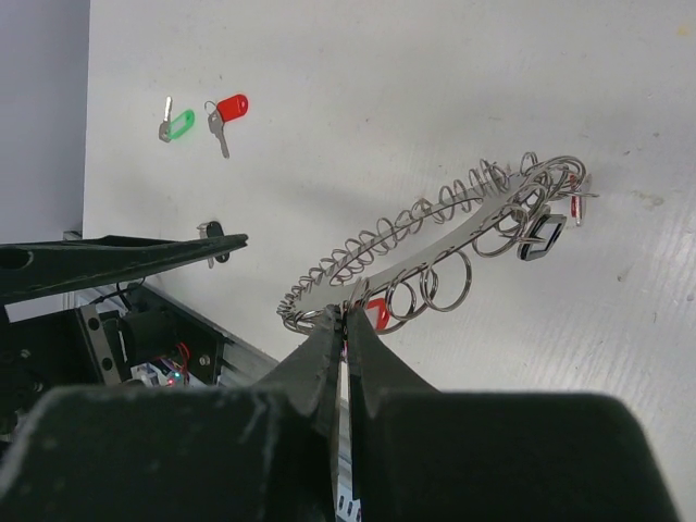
Of the green key located at 174,123 and point 492,37, which has the smaller depth?
=> Point 492,37.
For point 518,52 and the red key located at 225,112, whose distance to the camera is larger?
=> The red key located at 225,112.
What's the distance from my viewpoint to point 636,189? Use inches.
=> About 10.0 inches.
What distance is point 37,255 from the camera at? Use inches.
=> About 5.7 inches.
Looking at this photo, what's the depth of point 338,220? Use inches.
=> About 15.0 inches.
